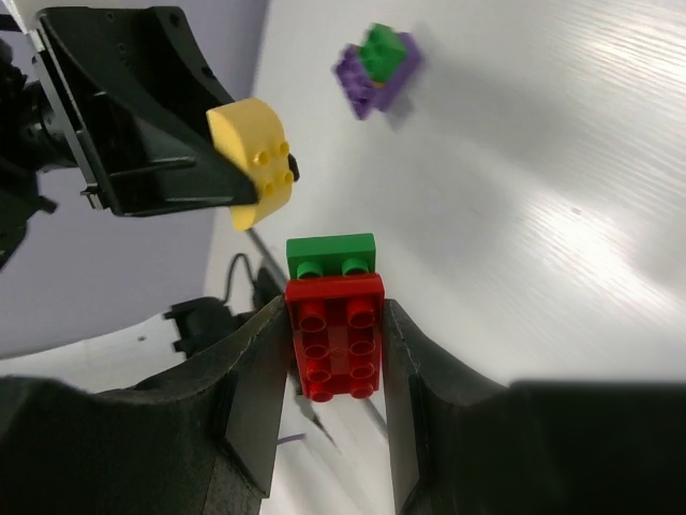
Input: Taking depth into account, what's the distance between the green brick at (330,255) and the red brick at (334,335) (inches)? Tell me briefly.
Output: approx 1.1 inches
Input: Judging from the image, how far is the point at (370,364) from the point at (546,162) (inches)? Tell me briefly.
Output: Just about 7.7 inches.
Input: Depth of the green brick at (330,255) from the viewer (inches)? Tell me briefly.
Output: Depth: 5.8 inches.
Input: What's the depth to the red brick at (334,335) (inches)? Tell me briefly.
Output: I'd say 5.7 inches.
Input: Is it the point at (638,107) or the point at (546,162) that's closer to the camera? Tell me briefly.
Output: The closer one is the point at (638,107).
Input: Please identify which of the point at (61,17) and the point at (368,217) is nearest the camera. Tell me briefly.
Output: That's the point at (61,17).
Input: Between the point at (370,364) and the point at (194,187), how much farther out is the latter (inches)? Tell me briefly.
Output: Estimated 2.5 inches.
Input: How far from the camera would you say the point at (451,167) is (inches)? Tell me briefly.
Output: It's 13.3 inches away.
